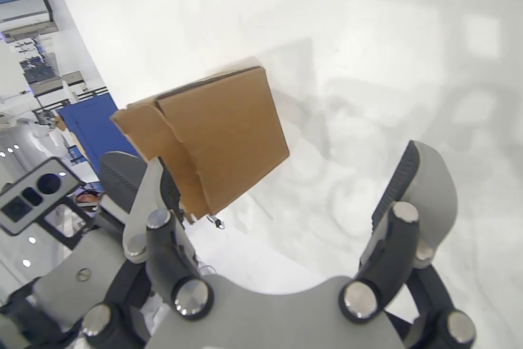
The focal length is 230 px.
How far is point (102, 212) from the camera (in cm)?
15.8
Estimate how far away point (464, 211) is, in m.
0.117
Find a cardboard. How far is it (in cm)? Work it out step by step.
Location: (216, 132)
Endpoints: (185, 86), (226, 206)
Apparent size = √((226 - 185)² + (206 - 86)²) = 127 px
Real size ≈ 8.7 cm
Distance = focal length × real size / apparent size = 230 × 8.7 / 127 = 15.8 cm
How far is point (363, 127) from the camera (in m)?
0.135
